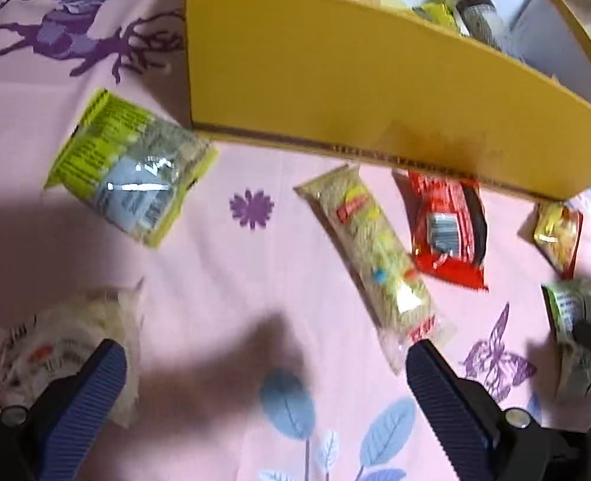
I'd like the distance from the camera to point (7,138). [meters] The camera is 0.190 m from point (7,138).
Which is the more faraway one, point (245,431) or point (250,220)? Point (250,220) is further away.
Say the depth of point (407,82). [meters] Around 0.161 m.
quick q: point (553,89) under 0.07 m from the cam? no
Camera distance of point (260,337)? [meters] Looks like 0.187 m.
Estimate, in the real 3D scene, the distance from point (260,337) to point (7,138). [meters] approx 0.223 m
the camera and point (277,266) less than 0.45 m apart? yes
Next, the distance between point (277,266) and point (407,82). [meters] About 0.120 m.
